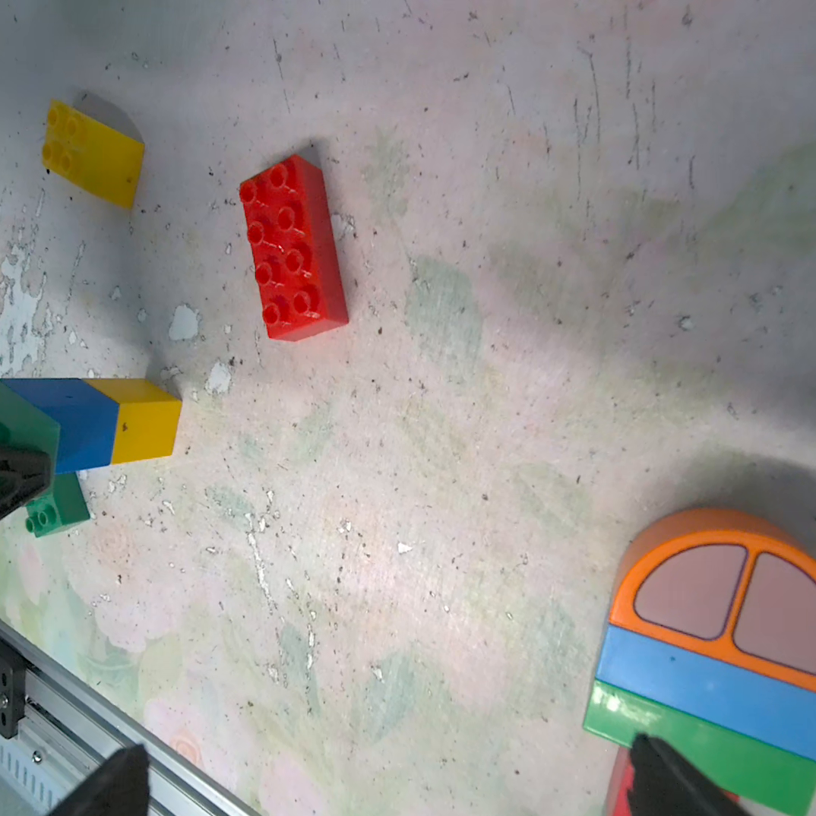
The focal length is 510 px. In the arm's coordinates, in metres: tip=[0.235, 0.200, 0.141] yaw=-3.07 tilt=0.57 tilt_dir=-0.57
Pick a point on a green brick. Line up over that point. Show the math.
Green brick: at (757, 770)
Going straight down, the gripper lands at: (525, 563)
Offset right in the image ≈ 0.076 m
Offset up in the image ≈ -0.041 m
Image right, in the arm's axes = (cos(yaw), sin(yaw)) = (cos(-3.07), sin(-3.07)) = (-0.997, -0.072)
Image up, in the arm's axes = (-sin(yaw), cos(yaw)) = (0.072, -0.997)
Move = offset right · image right + offset up · image up = 0.076 · (-0.997, -0.072) + (-0.041) · (0.072, -0.997) = (-0.079, 0.035) m
Goal = tip + move = (0.235, 0.200) + (-0.079, 0.035) = (0.156, 0.235) m
Length of the move = √((-0.079)² + 0.035²) = 0.086 m
Lined up already (within 0.02 m)? 0.086 ≥ 0.02, so no
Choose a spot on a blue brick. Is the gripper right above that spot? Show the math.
Blue brick: at (762, 707)
Going straight down, the gripper lands at: (525, 563)
Offset right in the image ≈ 0.077 m
Offset up in the image ≈ -0.022 m
Image right, in the arm's axes = (cos(yaw), sin(yaw)) = (cos(-3.07), sin(-3.07)) = (-0.997, -0.072)
Image up, in the arm's axes = (-sin(yaw), cos(yaw)) = (0.072, -0.997)
Move = offset right · image right + offset up · image up = 0.077 · (-0.997, -0.072) + (-0.022) · (0.072, -0.997) = (-0.078, 0.016) m
Goal = tip + move = (0.235, 0.200) + (-0.078, 0.016) = (0.157, 0.216) m
Length of the move = √((-0.078)² + 0.016²) = 0.080 m
Lined up (within 0.02 m)? 0.080 ≥ 0.02, so no
